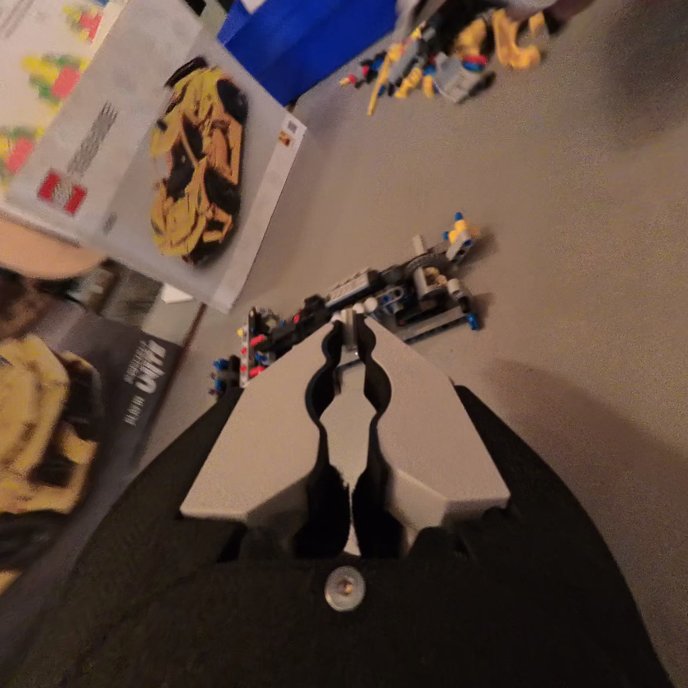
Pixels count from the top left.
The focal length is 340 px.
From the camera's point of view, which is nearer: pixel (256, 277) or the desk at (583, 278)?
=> desk at (583, 278)
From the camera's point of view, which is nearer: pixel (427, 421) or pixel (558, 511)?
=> pixel (558, 511)
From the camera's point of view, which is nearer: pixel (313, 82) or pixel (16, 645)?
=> pixel (16, 645)
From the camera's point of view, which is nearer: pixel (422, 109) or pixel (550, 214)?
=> pixel (550, 214)
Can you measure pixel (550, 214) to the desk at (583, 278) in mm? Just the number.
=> 49
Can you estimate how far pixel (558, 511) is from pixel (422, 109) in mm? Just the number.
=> 354
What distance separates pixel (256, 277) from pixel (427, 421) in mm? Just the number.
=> 331
